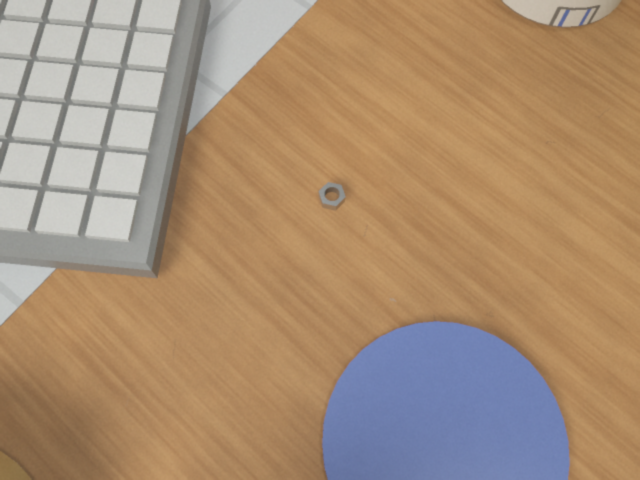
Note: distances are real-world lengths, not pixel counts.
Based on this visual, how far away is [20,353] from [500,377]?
0.178 metres

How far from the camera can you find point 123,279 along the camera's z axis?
252mm

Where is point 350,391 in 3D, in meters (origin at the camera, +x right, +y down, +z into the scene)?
(0.011, 0.055, 0.234)

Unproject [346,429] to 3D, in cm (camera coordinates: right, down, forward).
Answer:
(0.9, 6.7, 22.9)

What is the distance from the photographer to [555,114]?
11.02 inches

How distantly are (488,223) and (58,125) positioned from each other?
0.177m

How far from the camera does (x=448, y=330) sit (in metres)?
0.242

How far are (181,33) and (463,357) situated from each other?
0.176 metres

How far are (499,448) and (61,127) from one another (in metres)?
0.207

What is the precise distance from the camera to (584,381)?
0.240 meters

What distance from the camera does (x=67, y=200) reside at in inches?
9.62

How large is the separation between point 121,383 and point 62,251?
0.176 ft

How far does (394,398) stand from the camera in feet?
0.765

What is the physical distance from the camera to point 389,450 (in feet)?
0.745

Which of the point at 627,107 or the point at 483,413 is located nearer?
the point at 483,413

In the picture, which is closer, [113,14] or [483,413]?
[483,413]

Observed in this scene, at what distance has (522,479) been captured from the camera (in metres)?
0.224

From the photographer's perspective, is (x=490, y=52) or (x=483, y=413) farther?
(x=490, y=52)

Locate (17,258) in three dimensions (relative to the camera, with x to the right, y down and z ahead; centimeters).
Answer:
(-11.4, 0.7, 24.3)

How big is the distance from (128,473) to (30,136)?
13.4cm

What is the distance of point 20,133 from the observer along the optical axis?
0.254 metres
